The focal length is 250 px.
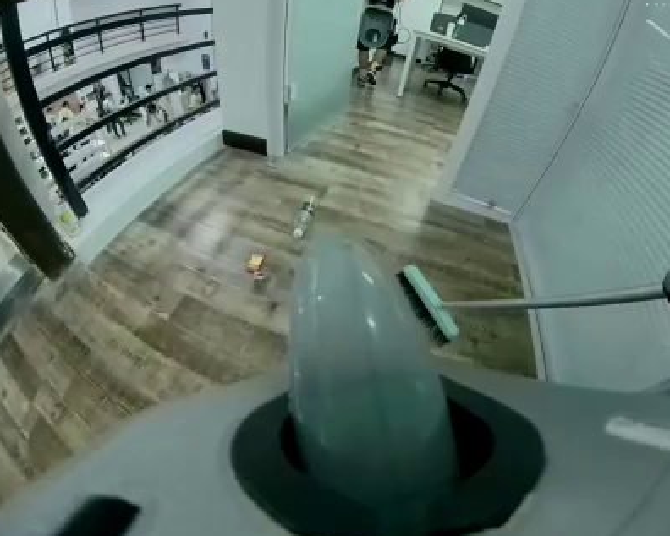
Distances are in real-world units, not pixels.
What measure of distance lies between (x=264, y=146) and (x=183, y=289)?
2.936ft

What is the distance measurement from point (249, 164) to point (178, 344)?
3.130 ft

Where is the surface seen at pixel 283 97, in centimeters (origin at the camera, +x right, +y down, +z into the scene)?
(-28.0, -83.5, 109.9)

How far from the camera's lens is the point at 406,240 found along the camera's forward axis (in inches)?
40.94

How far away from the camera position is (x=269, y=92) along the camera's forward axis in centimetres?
107.1

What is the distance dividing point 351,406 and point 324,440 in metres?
0.01

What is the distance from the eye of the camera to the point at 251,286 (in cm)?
85.9

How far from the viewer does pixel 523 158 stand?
0.91 meters

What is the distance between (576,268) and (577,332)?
225 millimetres

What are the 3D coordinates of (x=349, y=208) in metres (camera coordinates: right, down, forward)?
(0.063, -0.267, 1.131)

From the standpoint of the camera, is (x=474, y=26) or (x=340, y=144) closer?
(x=340, y=144)

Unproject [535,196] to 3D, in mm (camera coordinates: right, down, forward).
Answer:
(962, -321, 975)

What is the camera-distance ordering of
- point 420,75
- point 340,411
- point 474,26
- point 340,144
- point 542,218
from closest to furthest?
point 340,411, point 542,218, point 340,144, point 474,26, point 420,75

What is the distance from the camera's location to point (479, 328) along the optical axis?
0.81 metres

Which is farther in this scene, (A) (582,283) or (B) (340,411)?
(A) (582,283)

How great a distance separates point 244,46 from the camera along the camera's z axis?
916 mm

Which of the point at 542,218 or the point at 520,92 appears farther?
the point at 542,218

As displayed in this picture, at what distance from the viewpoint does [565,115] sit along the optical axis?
0.69 m

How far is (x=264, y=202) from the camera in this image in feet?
3.64

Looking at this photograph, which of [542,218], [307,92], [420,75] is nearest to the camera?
[542,218]

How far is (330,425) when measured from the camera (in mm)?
69

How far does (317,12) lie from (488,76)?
928 mm

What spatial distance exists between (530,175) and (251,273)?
129.9 centimetres
